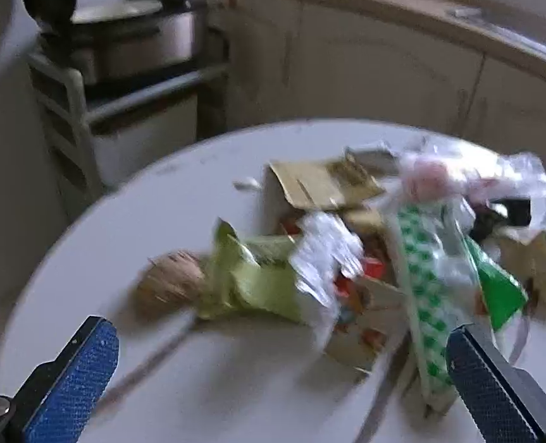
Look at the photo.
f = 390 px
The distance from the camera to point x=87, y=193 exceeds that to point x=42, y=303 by 0.72 meters.
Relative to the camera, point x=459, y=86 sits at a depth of 0.73 meters.
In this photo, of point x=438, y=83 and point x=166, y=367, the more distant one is point x=438, y=83.
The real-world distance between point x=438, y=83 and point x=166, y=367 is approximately 0.75 meters.
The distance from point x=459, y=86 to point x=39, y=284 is 0.79 meters.
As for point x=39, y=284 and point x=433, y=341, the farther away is point x=39, y=284.
